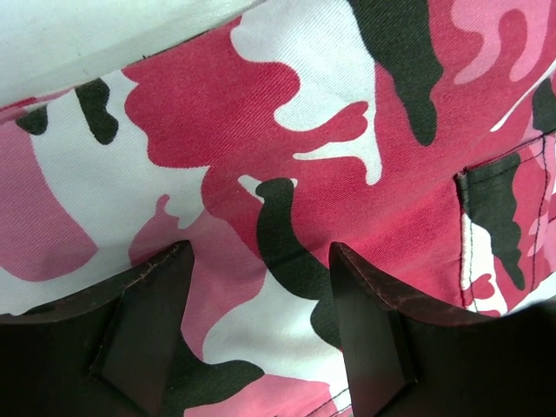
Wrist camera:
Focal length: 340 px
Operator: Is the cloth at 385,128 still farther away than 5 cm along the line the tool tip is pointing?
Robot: Nope.
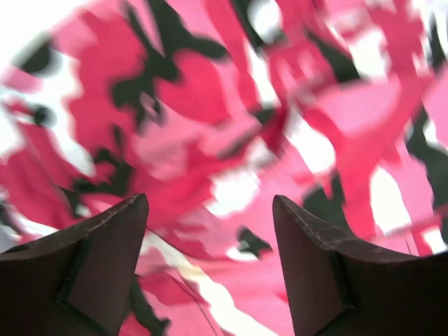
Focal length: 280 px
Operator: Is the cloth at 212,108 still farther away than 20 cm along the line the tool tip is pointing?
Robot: Nope.
